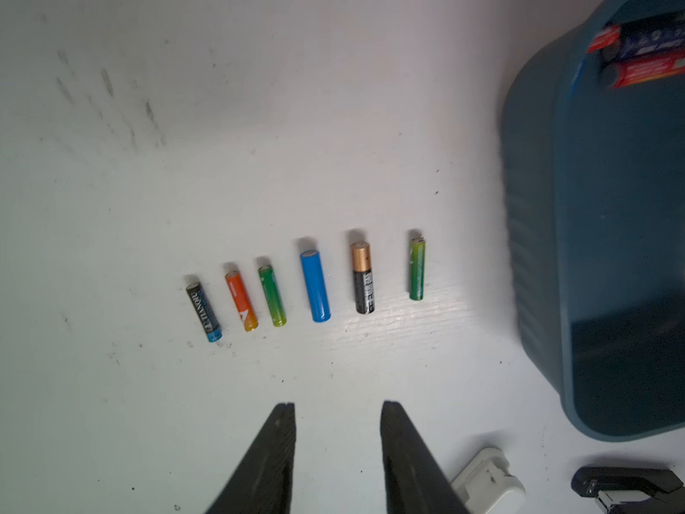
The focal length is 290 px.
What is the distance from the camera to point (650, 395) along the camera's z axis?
218 mm

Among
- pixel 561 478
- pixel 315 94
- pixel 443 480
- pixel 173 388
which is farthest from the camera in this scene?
pixel 561 478

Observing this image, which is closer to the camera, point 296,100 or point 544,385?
point 296,100

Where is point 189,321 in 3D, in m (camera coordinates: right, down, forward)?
(-0.115, 0.045, 0.217)

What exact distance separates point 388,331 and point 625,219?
0.620 ft

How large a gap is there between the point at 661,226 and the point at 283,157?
27.8cm

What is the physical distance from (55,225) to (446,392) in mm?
316

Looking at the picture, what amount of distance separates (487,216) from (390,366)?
134 millimetres

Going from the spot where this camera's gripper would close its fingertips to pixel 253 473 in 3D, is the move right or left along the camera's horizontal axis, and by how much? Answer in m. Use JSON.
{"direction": "left", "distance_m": 0.020}

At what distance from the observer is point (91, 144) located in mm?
176

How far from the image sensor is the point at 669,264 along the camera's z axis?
22.1 cm

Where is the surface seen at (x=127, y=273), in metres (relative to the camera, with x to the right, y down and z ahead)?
(-0.152, 0.011, 0.203)

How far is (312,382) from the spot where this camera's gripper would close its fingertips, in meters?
0.155

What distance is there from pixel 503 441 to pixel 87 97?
410 mm

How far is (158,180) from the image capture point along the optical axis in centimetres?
18.5

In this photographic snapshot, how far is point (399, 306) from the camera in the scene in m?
0.223

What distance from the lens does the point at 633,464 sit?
0.298 metres

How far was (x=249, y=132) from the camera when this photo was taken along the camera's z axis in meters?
0.179

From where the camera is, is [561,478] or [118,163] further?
[561,478]

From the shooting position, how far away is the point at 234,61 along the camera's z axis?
0.547 feet

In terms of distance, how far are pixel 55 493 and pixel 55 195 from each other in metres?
0.263

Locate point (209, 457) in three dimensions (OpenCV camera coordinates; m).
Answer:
(-0.119, 0.169, 0.260)

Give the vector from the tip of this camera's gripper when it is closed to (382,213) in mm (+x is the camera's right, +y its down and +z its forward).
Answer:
(27, -78, 103)

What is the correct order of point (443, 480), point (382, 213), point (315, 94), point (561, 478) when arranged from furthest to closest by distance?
point (561, 478), point (382, 213), point (315, 94), point (443, 480)

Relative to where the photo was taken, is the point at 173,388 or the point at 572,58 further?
the point at 173,388

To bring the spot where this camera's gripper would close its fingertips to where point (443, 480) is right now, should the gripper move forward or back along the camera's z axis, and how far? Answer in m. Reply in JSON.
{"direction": "back", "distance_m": 0.032}

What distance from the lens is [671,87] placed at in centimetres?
18.3
